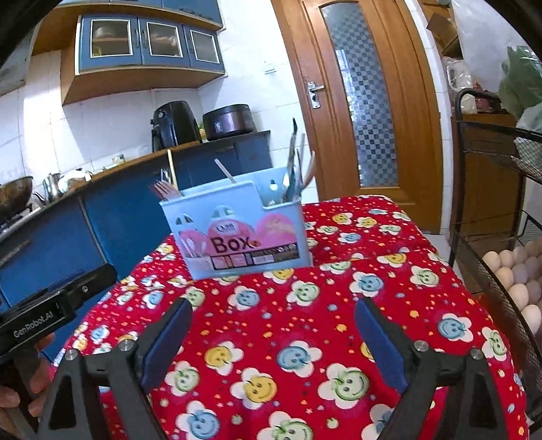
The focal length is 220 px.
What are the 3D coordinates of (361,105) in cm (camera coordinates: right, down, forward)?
(53.4, -70.2, 113.7)

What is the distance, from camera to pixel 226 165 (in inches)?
43.92

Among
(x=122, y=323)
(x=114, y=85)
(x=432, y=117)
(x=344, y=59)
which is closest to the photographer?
(x=122, y=323)

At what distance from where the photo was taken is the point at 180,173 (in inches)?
33.49

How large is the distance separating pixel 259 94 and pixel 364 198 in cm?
127.1

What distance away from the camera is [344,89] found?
112.9cm

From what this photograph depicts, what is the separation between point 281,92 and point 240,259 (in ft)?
4.50

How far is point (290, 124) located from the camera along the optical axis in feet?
4.58

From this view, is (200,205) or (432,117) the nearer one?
(200,205)

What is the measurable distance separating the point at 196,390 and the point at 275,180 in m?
0.28

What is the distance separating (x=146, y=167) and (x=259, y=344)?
2.427 feet

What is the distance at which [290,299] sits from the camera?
0.24 metres

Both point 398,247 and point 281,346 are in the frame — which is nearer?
point 281,346

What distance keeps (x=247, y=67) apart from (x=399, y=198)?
136.9cm

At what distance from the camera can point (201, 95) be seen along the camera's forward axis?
155.0 centimetres

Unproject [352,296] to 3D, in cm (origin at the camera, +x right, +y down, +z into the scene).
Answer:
(8.9, 8.2, 22.1)

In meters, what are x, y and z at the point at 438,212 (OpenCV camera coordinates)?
(1.091, -0.076, 1.157)

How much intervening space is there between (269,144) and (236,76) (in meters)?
0.59

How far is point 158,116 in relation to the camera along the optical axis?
97.9 cm

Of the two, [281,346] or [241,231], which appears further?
[241,231]

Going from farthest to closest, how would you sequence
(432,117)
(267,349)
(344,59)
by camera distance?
1. (344,59)
2. (432,117)
3. (267,349)

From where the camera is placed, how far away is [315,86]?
1.19m

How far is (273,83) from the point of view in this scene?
1309 mm
